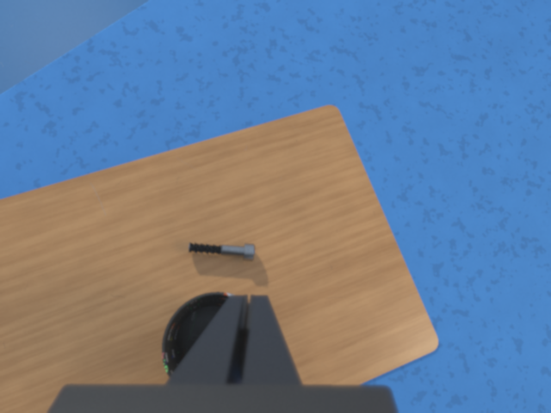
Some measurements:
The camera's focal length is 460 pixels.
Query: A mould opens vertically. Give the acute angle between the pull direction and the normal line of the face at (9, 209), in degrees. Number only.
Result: 0
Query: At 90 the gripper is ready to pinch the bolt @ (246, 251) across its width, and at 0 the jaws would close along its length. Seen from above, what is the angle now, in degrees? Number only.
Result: 3
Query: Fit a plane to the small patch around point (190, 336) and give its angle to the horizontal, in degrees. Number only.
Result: 0
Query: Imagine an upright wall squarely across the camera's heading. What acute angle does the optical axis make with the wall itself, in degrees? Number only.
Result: 17
